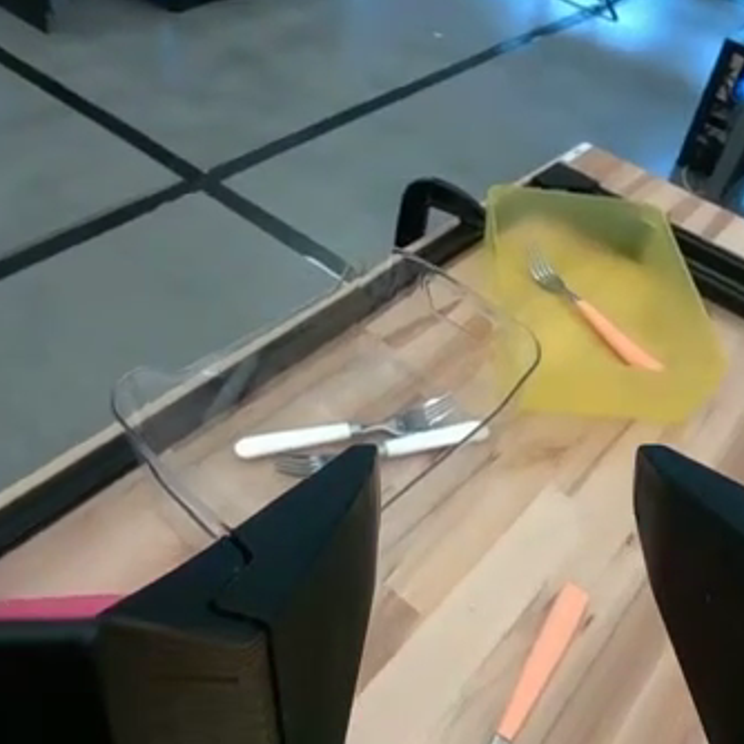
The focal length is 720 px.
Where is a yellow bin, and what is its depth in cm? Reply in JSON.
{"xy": [604, 241], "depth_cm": 79.0}
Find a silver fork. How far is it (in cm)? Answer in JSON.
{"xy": [417, 419], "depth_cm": 57.7}
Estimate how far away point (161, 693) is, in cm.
4.1
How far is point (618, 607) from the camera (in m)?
0.492
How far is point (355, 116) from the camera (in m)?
2.680
